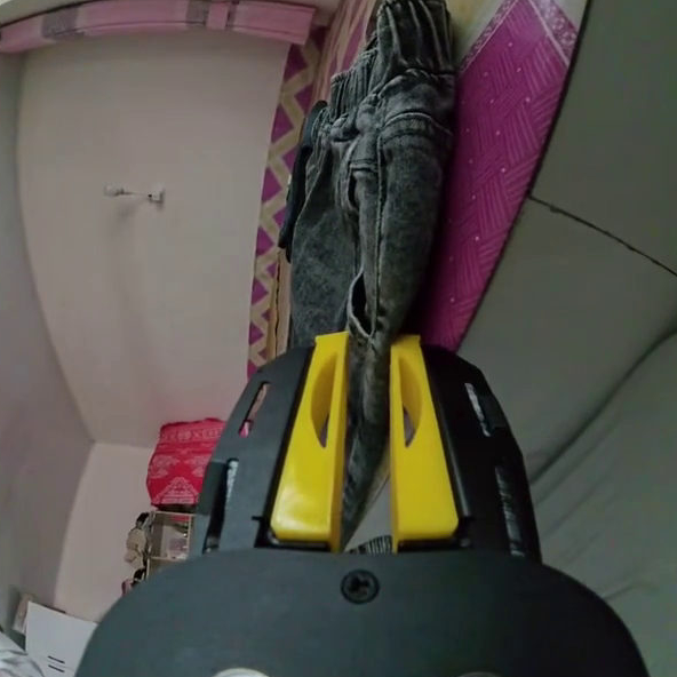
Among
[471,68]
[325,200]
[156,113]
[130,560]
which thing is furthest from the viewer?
[130,560]

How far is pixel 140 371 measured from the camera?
10.889 ft

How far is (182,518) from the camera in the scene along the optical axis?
332.8cm

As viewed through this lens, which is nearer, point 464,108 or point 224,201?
point 464,108

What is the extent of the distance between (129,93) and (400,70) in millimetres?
2906

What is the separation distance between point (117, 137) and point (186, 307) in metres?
1.677

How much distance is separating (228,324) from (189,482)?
1899 millimetres

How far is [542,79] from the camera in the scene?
5.47 inches

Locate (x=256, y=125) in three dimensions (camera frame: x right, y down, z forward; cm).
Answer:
(-68.0, -166.8, 221.5)

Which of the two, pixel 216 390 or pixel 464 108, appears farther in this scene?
pixel 216 390

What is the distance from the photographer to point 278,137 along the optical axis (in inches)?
89.53

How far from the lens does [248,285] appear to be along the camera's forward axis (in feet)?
9.938

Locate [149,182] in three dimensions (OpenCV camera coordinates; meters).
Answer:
(-1.596, -1.272, 2.283)

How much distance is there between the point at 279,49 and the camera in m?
1.887

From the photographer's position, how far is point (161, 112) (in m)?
1.988

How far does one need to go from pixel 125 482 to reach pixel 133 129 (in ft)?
12.674

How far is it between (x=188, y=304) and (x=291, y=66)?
7.497 feet

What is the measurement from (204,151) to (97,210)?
3.576 feet

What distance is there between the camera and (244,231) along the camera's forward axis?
2.714 m

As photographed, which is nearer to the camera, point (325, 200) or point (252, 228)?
point (325, 200)

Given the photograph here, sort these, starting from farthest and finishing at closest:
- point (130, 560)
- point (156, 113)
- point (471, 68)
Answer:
point (130, 560), point (156, 113), point (471, 68)

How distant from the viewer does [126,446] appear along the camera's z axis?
3846mm

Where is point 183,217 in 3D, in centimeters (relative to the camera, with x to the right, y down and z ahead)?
(-134.4, -101.8, 252.4)
